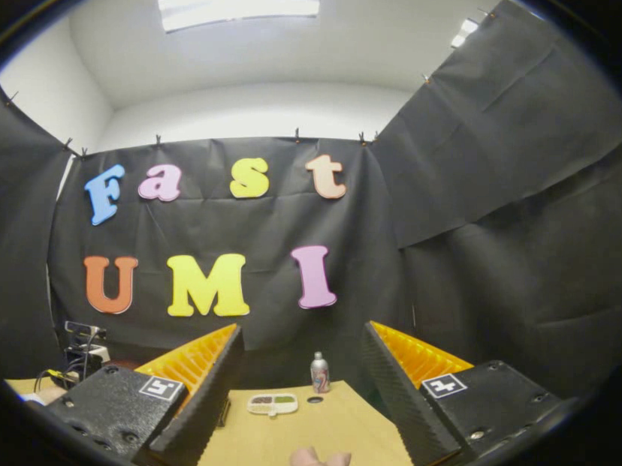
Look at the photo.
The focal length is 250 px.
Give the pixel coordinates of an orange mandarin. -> Orange mandarin not found
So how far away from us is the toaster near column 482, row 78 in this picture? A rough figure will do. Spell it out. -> Not found
I'd like the distance from the camera to the small bottle near column 319, row 372. A rough figure will do. Spell it out. -> Six hundred ninety-five millimetres
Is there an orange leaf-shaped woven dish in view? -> No
Find the little divided dish and give the pixel. -> column 272, row 404
